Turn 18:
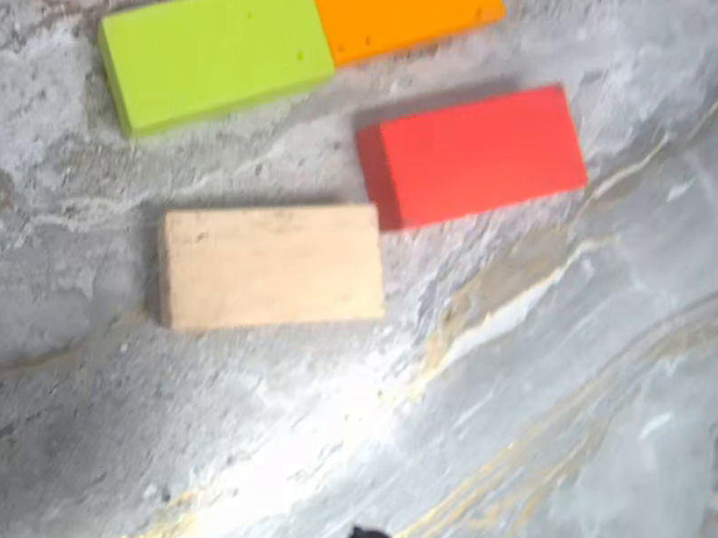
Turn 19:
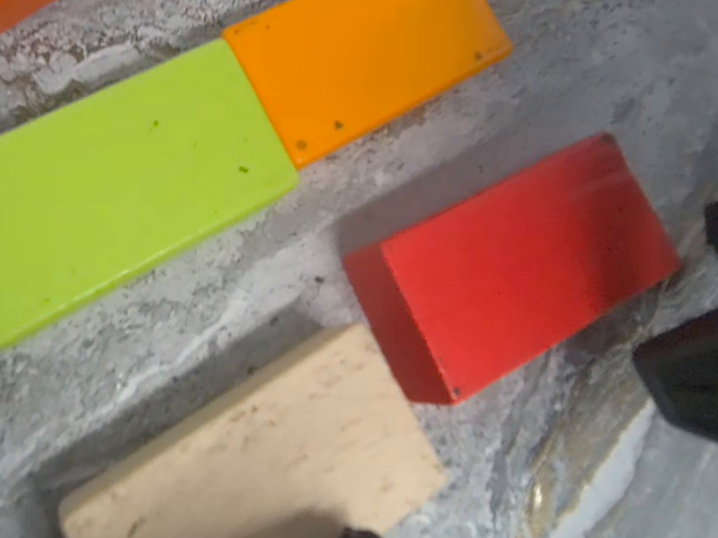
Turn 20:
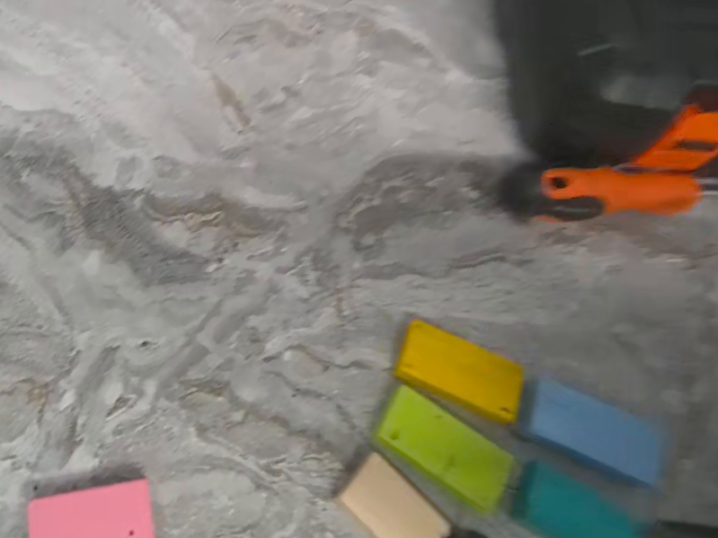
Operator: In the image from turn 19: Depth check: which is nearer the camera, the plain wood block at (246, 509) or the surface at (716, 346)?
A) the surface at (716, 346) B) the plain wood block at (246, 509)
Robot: B) the plain wood block at (246, 509)
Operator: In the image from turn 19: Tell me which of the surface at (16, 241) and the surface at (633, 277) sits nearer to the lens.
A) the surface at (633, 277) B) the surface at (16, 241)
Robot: B) the surface at (16, 241)
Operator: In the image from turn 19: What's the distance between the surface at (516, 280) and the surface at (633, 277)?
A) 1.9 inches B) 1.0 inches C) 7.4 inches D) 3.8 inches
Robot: B) 1.0 inches
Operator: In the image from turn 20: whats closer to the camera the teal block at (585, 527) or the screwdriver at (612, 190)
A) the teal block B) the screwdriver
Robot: A) the teal block
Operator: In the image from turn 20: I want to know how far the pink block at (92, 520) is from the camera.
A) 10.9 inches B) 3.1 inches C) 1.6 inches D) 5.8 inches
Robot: A) 10.9 inches
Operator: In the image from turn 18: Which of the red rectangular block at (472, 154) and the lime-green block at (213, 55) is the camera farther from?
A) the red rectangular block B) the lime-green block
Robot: A) the red rectangular block
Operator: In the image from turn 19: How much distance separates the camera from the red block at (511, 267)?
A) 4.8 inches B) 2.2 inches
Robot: A) 4.8 inches
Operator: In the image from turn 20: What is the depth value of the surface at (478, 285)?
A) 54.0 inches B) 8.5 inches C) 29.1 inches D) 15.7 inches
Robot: D) 15.7 inches
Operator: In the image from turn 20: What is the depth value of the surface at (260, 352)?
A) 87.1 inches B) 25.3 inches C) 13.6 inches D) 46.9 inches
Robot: C) 13.6 inches
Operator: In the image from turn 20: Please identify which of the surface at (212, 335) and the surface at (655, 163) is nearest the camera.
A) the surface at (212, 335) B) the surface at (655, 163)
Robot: A) the surface at (212, 335)
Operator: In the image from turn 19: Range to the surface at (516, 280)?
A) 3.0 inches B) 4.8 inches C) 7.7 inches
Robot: B) 4.8 inches
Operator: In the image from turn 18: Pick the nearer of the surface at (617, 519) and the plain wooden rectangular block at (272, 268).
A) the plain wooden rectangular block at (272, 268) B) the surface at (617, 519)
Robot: A) the plain wooden rectangular block at (272, 268)
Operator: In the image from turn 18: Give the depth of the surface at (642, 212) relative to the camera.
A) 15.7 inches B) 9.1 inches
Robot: B) 9.1 inches
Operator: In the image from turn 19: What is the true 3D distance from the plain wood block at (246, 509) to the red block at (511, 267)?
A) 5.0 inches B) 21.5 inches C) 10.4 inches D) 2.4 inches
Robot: D) 2.4 inches
